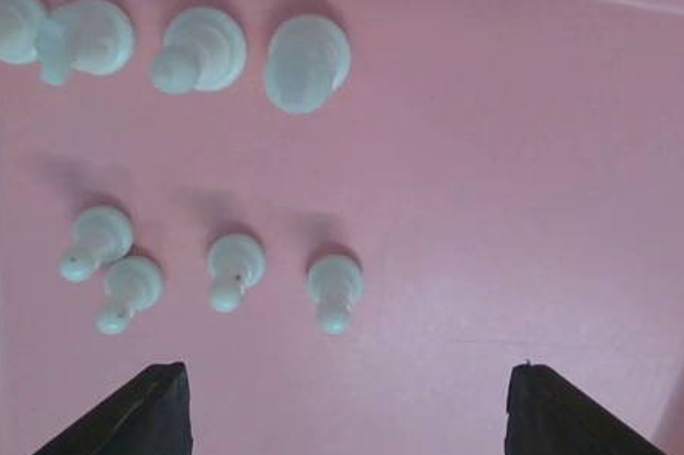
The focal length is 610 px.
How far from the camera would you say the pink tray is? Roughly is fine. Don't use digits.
sixteen centimetres
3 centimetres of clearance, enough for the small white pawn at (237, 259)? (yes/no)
yes
